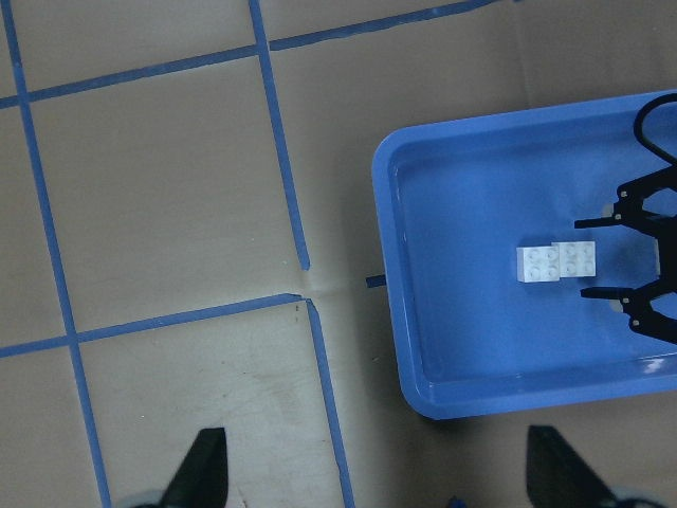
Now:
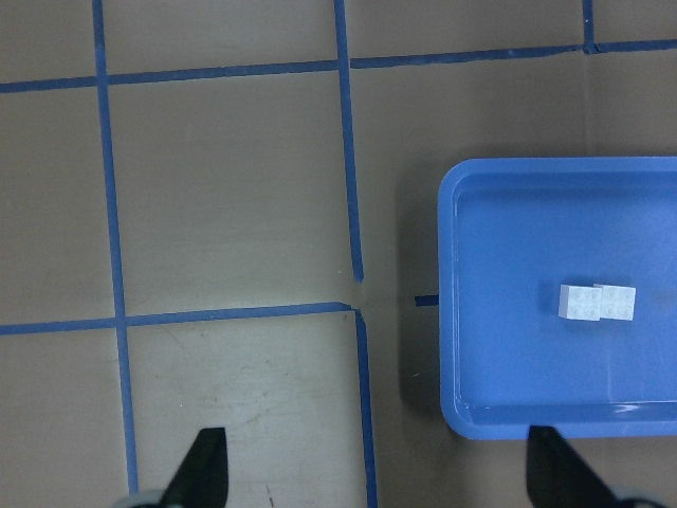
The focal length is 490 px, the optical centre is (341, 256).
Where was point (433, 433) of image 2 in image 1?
[401, 416]
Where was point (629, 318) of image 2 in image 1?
[592, 273]
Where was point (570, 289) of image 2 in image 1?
[525, 251]
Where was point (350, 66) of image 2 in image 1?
[270, 49]
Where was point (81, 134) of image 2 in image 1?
[10, 156]
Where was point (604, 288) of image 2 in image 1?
[561, 245]
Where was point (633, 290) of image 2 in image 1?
[592, 244]
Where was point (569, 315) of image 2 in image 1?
[527, 279]
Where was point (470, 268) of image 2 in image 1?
[419, 242]
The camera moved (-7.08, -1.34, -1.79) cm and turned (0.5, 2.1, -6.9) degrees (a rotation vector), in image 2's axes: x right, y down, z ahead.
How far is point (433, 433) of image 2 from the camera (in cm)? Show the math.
Match in image 1: (401, 416)
Lens distortion: small
Without the rotation = (401, 416) rotated by (-0.5, -2.1, 6.9) degrees = (363, 425)
Shift in x = 363 − 433 = -70 px
Pixels from centre = 363 − 341 = 22 px
Depth = (focal length × move right − pixels from centre × move ahead) / shift = (490 × (-7.08) − 22 × (-1.79)) / (-70) = (-3469.2 − (-39.38)) / (-70) = -3429.82 / (-70) = 49.0 cm
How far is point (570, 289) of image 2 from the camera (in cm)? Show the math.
Match in image 1: (525, 251)
Lens distortion: small
Without the rotation = (525, 251) rotated by (-0.5, -2.1, 6.9) degrees = (504, 276)
Shift in x = 504 − 570 = -66 px
Pixels from centre = 504 − 341 = 163 px
Depth = (focal length × move right − pixels from centre × move ahead) / shift = (490 × (-7.08) − 163 × (-1.79)) / (-66) = (-3469.2 − (-291.77)) / (-66) = -3177.43 / (-66) = 48.1 cm
